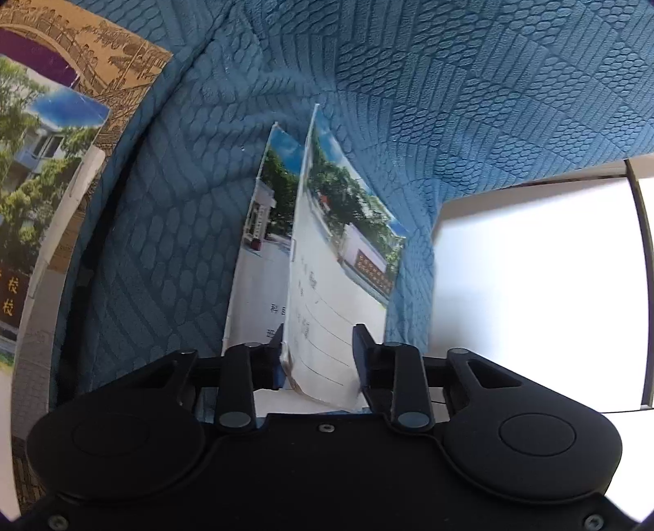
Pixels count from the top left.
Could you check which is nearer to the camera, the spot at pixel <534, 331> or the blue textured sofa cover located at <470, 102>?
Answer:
The blue textured sofa cover located at <470, 102>
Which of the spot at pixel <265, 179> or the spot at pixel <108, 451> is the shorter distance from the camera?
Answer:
The spot at pixel <108, 451>
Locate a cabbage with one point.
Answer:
Cabbage not found
